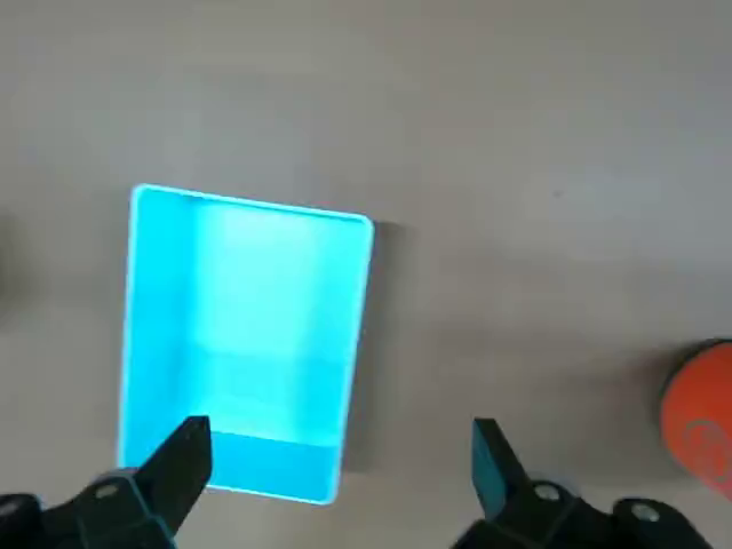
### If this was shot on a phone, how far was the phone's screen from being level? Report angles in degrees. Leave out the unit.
9

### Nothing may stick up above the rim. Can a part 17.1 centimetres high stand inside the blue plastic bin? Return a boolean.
False

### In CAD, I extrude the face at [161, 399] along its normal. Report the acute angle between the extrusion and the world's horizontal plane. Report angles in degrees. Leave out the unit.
6

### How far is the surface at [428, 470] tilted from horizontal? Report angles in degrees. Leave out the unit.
0

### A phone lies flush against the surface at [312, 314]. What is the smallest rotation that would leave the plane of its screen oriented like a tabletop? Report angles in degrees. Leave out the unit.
1

